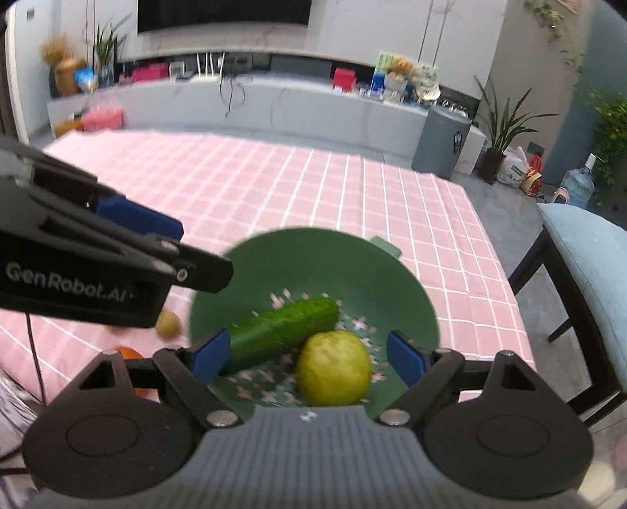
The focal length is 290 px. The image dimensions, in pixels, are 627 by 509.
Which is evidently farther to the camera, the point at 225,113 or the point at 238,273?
the point at 225,113

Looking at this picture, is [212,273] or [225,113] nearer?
[212,273]

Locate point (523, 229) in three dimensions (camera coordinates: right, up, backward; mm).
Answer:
(1250, 197, -1380)

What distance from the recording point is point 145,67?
5.348 feet

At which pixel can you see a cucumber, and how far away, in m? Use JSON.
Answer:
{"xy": [280, 333], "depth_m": 0.214}

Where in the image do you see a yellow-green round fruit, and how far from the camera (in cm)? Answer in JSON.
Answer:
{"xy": [333, 368], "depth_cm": 20.3}

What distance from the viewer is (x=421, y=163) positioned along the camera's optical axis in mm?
1518

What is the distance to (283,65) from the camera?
1624 millimetres

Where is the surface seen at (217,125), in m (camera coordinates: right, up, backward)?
(-0.609, 0.896, -1.682)

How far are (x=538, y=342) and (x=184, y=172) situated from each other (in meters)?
1.201

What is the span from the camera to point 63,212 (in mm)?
65

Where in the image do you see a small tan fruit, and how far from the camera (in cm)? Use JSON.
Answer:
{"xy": [169, 323], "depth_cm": 25.1}

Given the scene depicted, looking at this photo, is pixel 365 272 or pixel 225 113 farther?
pixel 225 113

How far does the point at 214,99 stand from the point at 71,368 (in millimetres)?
1802

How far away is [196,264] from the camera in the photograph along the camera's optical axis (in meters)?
0.122

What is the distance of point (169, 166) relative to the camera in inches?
19.59

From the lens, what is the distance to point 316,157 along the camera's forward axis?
57.3cm

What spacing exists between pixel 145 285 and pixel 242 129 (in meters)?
1.866

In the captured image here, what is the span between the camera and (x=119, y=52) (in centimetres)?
149.3

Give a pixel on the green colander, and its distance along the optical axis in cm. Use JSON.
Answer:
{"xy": [313, 282], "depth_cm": 30.5}

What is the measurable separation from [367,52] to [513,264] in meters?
1.502
